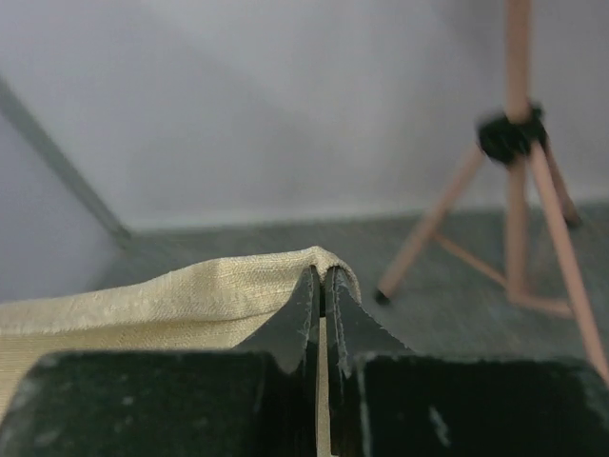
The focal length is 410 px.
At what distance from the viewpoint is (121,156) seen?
2.805 ft

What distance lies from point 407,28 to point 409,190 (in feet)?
0.885

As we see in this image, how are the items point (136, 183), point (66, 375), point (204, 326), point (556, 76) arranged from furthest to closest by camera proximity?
point (136, 183), point (556, 76), point (204, 326), point (66, 375)

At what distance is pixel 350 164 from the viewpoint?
71.3 centimetres

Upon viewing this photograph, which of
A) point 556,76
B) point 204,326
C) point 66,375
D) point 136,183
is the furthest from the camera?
point 136,183

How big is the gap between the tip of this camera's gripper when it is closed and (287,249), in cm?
60.4

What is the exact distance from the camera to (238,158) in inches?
30.49

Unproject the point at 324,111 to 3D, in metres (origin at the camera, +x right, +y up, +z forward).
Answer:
(0.032, 0.187, 0.660)

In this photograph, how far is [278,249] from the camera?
29.91 inches

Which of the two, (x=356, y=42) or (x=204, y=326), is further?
(x=356, y=42)

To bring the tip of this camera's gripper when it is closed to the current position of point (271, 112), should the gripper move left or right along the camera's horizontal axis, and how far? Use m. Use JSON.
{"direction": "left", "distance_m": 0.061}

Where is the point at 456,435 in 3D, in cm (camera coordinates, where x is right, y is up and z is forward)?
(1.1, -1.5, 3.0)

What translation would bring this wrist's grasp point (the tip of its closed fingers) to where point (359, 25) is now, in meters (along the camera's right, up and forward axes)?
(0.068, 0.295, 0.407)

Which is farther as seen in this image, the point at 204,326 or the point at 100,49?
the point at 100,49

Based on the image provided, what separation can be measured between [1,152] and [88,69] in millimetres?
255

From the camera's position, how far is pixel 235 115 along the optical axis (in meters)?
0.712

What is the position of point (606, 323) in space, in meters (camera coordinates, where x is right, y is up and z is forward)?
(0.361, -0.113, 0.466)

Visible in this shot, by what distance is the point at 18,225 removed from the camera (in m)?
0.834

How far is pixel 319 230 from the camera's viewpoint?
0.762 m

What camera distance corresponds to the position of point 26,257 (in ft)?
2.774

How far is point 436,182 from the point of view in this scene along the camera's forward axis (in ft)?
2.254

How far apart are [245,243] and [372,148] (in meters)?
0.304

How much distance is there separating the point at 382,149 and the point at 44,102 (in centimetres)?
64.9

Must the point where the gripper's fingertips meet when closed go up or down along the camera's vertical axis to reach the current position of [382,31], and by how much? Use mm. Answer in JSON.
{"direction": "up", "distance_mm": 285}

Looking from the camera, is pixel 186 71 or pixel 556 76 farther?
pixel 186 71

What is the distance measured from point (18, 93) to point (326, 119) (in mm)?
605

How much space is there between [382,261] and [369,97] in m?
0.256
